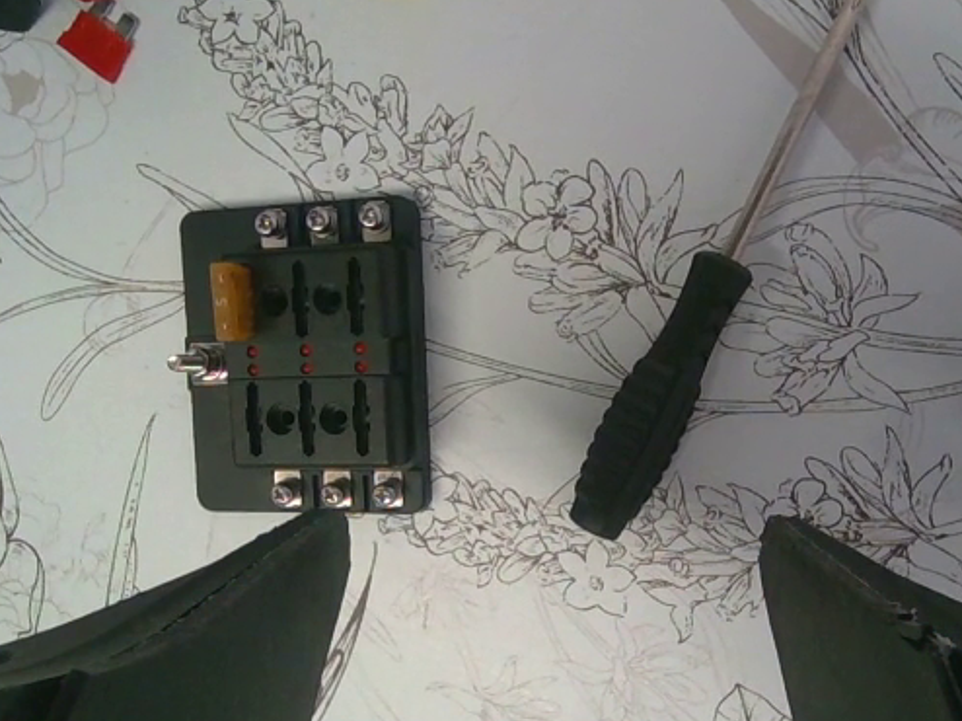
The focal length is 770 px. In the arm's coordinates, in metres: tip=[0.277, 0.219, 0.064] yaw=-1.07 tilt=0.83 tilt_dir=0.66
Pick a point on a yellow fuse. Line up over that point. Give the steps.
Yellow fuse: pixel (228, 277)
Going straight down, the gripper lands at: (572, 501)
Error right in the picture ≈ -0.083 m
Error up in the picture ≈ 0.055 m
Picture right, in the arm's axes = (cos(yaw), sin(yaw)) = (cos(-1.07), sin(-1.07)) = (0.480, -0.877)
Picture up, in the arm's axes = (-sin(yaw), cos(yaw)) = (0.877, 0.480)
Move = error right × picture right + error up × picture up = -0.083 × (0.480, -0.877) + 0.055 × (0.877, 0.480) = (0.008, 0.099) m
Goal = tip + move = (0.277, 0.219) + (0.008, 0.099) = (0.285, 0.318) m
Distance to move = √(0.008² + 0.099²) = 0.099 m
Lined up before the move (within 0.02 m)? 0.099 ≥ 0.02, so no
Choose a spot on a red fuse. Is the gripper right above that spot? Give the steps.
Red fuse: pixel (102, 43)
Going straight down, the gripper lands at: (572, 501)
Error right in the picture ≈ -0.138 m
Error up in the picture ≈ 0.128 m
Picture right, in the arm's axes = (cos(yaw), sin(yaw)) = (cos(-1.07), sin(-1.07)) = (0.480, -0.877)
Picture up, in the arm's axes = (-sin(yaw), cos(yaw)) = (0.877, 0.480)
Move = error right × picture right + error up × picture up = -0.138 × (0.480, -0.877) + 0.128 × (0.877, 0.480) = (0.046, 0.182) m
Goal = tip + move = (0.277, 0.219) + (0.046, 0.182) = (0.323, 0.401) m
Distance to move = √(0.046² + 0.182²) = 0.188 m
Lined up (within 0.02 m)? 0.188 ≥ 0.02, so no
